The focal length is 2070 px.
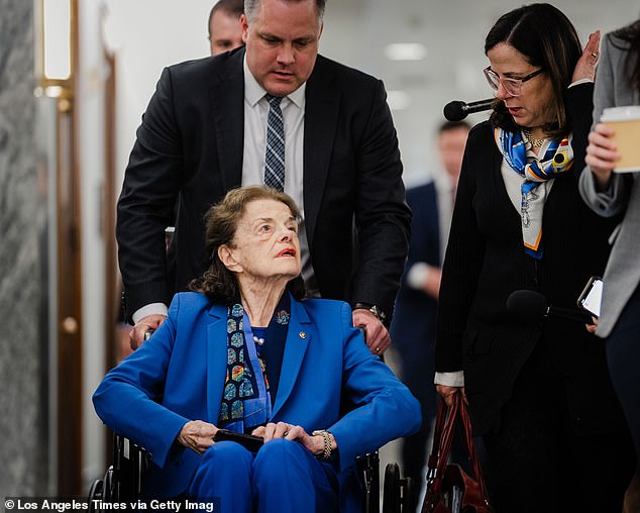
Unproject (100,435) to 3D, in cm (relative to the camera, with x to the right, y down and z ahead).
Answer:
(-129, 105, 1215)

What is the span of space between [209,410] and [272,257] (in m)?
0.51

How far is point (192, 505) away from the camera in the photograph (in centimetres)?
494

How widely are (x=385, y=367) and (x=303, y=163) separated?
0.81m

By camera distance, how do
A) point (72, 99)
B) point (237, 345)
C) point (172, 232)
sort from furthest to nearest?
point (72, 99) > point (172, 232) > point (237, 345)

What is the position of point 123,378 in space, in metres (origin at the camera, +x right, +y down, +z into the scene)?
(-0.50, 0.31, 5.28)

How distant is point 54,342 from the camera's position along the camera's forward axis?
10.6m

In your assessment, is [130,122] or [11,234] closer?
[11,234]

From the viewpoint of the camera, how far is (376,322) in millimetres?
5720

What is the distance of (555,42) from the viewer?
17.0ft

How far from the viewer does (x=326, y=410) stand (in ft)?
17.6

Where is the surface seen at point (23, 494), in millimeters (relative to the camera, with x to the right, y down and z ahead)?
(-680, 546, 4750)

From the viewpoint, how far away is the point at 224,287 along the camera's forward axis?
563 cm

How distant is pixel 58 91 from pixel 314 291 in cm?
460

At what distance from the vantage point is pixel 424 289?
10.1 m

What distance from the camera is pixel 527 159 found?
5.28 m

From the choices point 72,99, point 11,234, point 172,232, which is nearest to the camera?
point 11,234

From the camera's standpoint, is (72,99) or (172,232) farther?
(72,99)

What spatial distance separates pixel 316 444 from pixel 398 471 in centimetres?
39

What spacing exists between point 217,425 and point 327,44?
606 centimetres

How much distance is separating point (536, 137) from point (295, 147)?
1001mm

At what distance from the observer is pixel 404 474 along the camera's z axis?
998 centimetres

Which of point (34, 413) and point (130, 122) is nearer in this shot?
point (34, 413)
